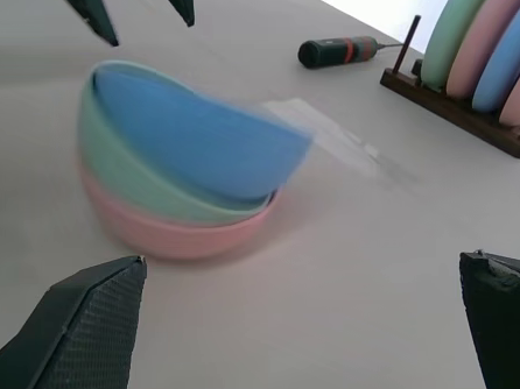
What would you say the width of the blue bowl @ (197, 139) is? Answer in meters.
Approximately 0.049m.
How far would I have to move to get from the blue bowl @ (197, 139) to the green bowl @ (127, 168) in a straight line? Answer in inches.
Approximately 1.7in.
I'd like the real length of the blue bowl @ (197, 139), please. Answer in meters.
Approximately 0.119m.
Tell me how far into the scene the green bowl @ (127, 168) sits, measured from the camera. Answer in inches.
Approximately 10.0in.
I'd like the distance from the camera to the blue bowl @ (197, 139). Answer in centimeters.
Approximately 24.8cm.
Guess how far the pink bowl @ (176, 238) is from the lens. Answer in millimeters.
Approximately 279mm.
